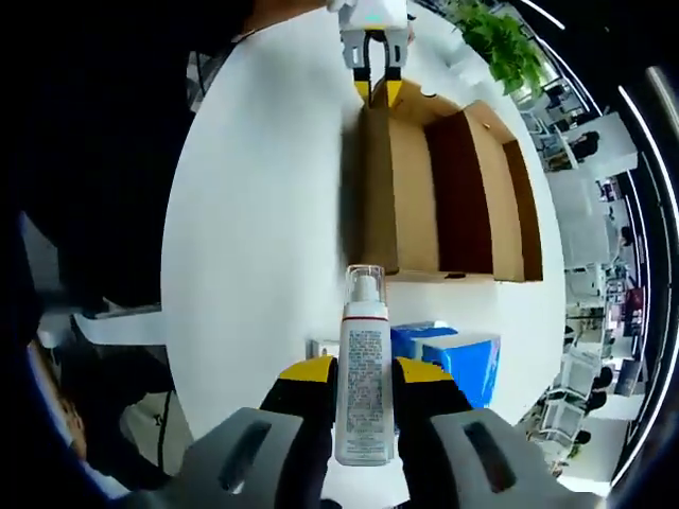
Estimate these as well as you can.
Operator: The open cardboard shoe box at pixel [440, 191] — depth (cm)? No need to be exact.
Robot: 35 cm.
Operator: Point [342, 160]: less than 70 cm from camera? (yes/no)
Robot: Yes.
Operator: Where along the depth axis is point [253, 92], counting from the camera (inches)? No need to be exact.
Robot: 10 in.
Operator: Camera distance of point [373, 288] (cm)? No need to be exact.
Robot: 11 cm.
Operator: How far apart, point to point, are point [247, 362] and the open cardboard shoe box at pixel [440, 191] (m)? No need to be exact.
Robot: 0.38 m.
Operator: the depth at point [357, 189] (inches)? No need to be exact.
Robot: 12 in.
